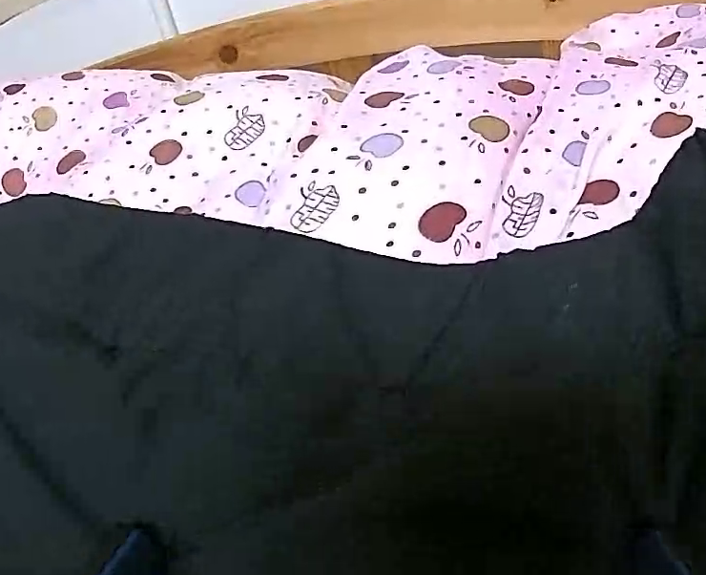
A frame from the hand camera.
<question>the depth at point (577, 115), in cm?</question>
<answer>25.9 cm.</answer>
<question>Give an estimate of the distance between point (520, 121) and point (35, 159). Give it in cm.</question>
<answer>29.4 cm.</answer>
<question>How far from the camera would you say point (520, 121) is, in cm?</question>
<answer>27.0 cm.</answer>
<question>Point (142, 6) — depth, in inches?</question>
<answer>22.0 in.</answer>
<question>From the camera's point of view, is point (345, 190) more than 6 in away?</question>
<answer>Yes.</answer>
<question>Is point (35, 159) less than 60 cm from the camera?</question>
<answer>Yes.</answer>
